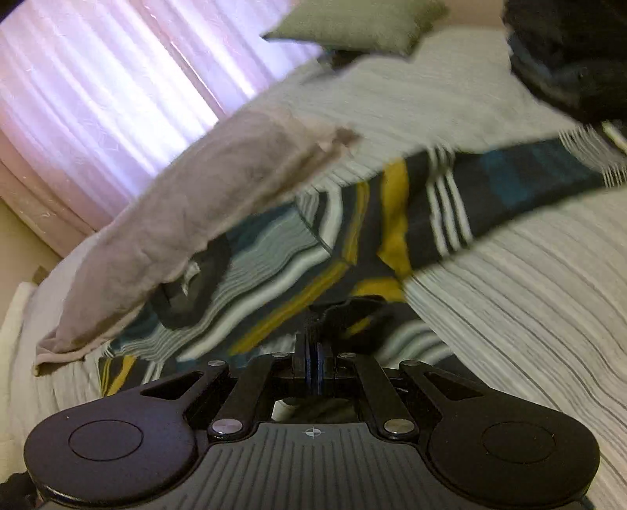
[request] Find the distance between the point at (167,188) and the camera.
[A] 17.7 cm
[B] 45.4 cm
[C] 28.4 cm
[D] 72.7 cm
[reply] [B]
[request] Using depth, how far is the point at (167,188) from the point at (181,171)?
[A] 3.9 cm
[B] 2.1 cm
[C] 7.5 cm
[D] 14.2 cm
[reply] [A]
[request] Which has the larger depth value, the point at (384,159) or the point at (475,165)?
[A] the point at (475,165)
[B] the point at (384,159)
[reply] [B]
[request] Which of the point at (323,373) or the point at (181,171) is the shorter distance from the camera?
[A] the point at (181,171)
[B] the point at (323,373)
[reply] [B]
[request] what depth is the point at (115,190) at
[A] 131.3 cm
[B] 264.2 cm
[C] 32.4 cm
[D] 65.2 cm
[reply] [A]
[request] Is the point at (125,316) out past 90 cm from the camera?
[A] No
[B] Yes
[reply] [A]
